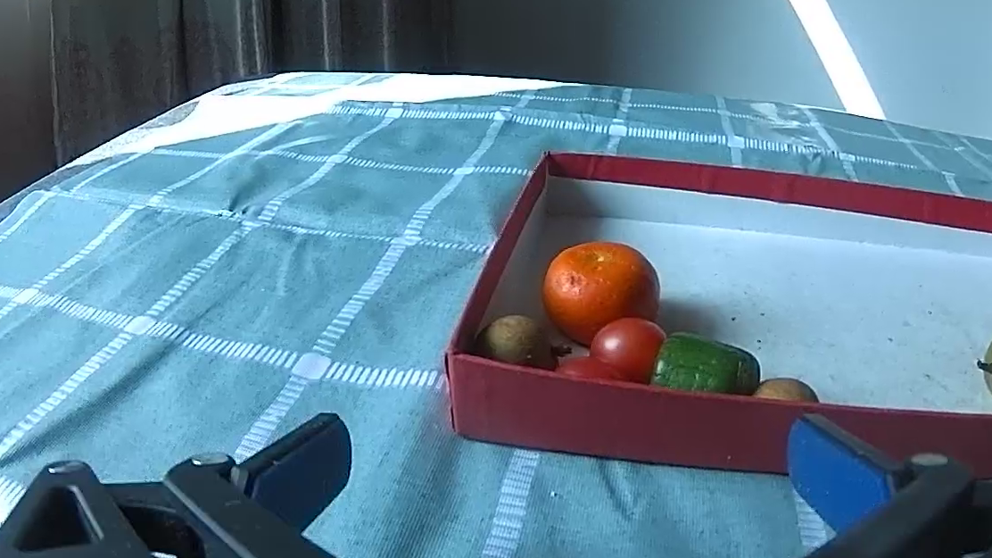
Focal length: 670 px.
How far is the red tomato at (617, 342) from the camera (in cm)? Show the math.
Physical size ≈ 2.2 cm
Edge pixels: (595, 335), (657, 357)
Size in pixels = √((657 - 595)² + (357 - 335)²) = 66 px
Depth = focal length · physical size / size in pixels = 670 · 2.2 / 66 = 22.3 cm
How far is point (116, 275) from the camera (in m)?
0.275
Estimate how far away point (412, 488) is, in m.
0.184
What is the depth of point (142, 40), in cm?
73.3
